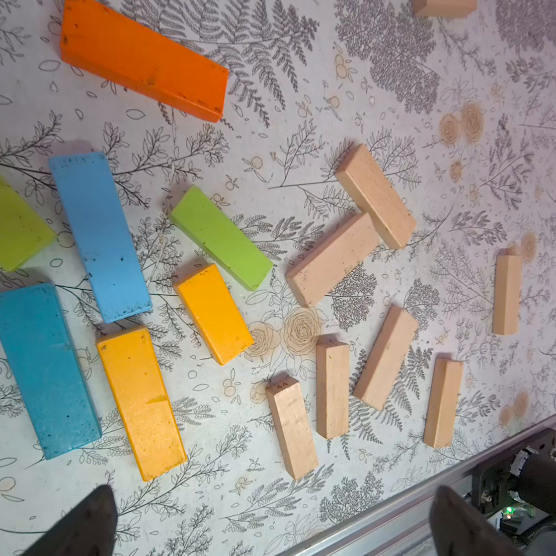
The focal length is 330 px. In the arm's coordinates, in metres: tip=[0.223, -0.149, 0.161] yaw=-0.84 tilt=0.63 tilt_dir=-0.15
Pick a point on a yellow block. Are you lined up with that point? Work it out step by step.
Yellow block: pixel (128, 357)
Spot straight below the gripper: (167, 371)
Offset right in the picture ~ -0.025 m
Offset up in the picture ~ 0.016 m
Picture right, in the arm's axes = (cos(yaw), sin(yaw)) = (cos(-0.84), sin(-0.84)) = (0.667, -0.745)
Picture up, in the arm's axes = (-sin(yaw), cos(yaw)) = (0.745, 0.667)
Move = offset right * picture right + offset up * picture up = -0.025 * (0.667, -0.745) + 0.016 * (0.745, 0.667) = (-0.005, 0.029) m
Goal = tip + move = (0.223, -0.149) + (-0.005, 0.029) = (0.218, -0.120) m
Distance to move = sqrt((-0.005)**2 + 0.029**2) = 0.029 m
Lined up (within 0.02 m)? 0.029 >= 0.02, so no
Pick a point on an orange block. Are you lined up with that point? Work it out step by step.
Orange block: pixel (108, 44)
Spot straight below the gripper: (167, 371)
Offset right in the picture ~ -0.030 m
Offset up in the picture ~ 0.178 m
Picture right, in the arm's axes = (cos(yaw), sin(yaw)) = (cos(-0.84), sin(-0.84)) = (0.667, -0.745)
Picture up, in the arm's axes = (-sin(yaw), cos(yaw)) = (0.745, 0.667)
Move = offset right * picture right + offset up * picture up = -0.030 * (0.667, -0.745) + 0.178 * (0.745, 0.667) = (0.113, 0.141) m
Goal = tip + move = (0.223, -0.149) + (0.113, 0.141) = (0.336, -0.008) m
Distance to move = sqrt(0.113**2 + 0.141**2) = 0.181 m
Lined up (within 0.02 m)? 0.181 >= 0.02, so no
